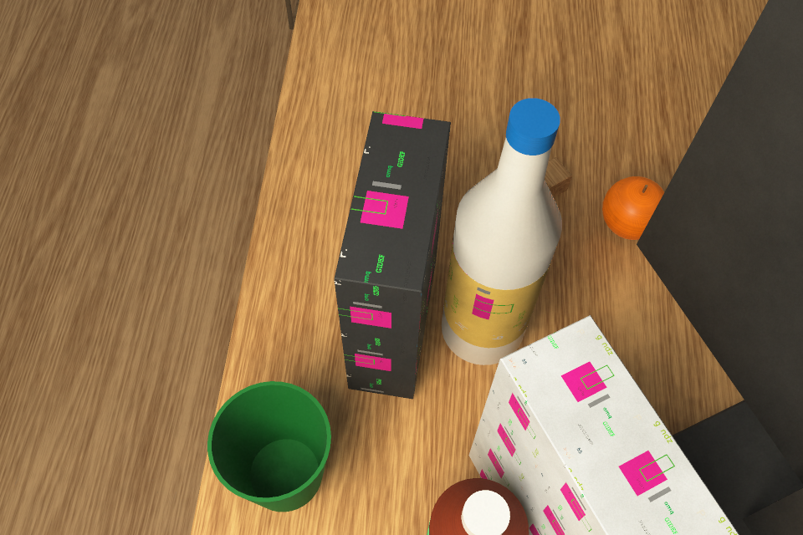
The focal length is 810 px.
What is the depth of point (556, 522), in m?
0.52
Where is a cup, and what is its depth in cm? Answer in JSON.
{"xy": [270, 445], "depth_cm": 68.2}
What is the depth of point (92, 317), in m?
1.56
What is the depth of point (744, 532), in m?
0.65
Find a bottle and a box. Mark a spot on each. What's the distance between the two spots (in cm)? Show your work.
Bottle: at (503, 242), depth ≈ 54.8 cm
Box: at (391, 252), depth ≈ 53.5 cm
Offset across the image ≈ 7.7 cm
Depth offset = 54.8 − 53.5 = 1.3 cm
Straight-line distance = √(offset across the image² + depth offset²) = √(7.7² + 1.3²) = 7.8 cm
